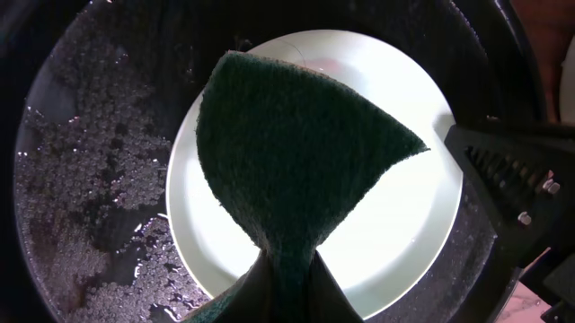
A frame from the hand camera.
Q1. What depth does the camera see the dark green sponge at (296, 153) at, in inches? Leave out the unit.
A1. 3.2

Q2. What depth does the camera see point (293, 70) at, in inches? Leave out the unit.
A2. 3.3

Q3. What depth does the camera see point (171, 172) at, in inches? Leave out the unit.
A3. 6.4

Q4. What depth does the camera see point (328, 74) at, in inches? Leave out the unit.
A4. 7.1

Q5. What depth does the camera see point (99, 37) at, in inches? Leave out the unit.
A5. 5.9

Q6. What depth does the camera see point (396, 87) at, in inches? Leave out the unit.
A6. 7.4

